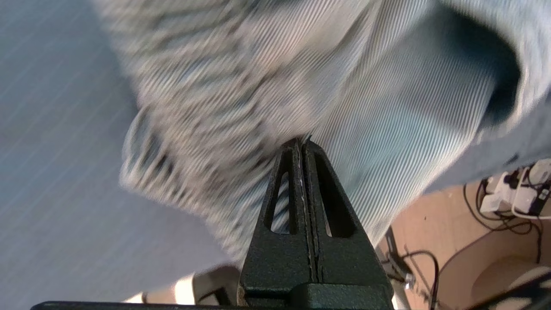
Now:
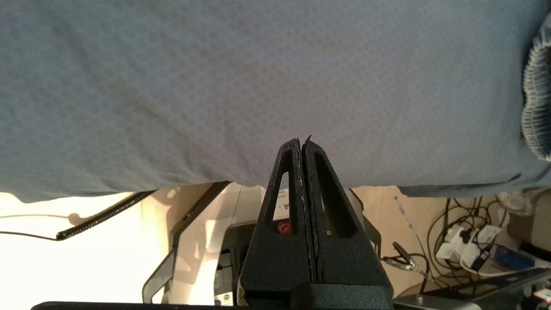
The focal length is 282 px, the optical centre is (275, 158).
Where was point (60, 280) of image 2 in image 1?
out of view
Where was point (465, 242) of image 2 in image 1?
[513, 187]
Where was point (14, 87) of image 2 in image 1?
out of view
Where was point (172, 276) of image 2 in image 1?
out of view
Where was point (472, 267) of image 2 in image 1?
[529, 212]
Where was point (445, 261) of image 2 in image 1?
[493, 213]
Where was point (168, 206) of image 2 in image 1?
hidden
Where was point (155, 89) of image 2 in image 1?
out of view
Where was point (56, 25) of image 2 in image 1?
out of view
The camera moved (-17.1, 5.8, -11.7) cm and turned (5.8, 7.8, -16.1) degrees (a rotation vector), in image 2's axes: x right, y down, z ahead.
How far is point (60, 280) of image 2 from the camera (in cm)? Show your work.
Match in image 1: out of view, so can't triangulate
Depth ≈ 68.7 cm
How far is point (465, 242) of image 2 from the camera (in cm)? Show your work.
Match in image 1: (513, 187)
Lens distortion: small
Corrected for the turn = (513, 187) rotated by (-5.8, -7.8, 16.1) degrees = (440, 268)
Parallax in y = 268 - 242 = 26 px
Pixels from centre = 268 - 158 = 110 px
Depth = (focal length × move down - pixels from centre × move ahead) / parallax = (282 × 5.8 - 110 × (-11.7)) / 26 = (1635.6 - (-1287)) / 26 = 2922.6 / 26 = 112.4 cm
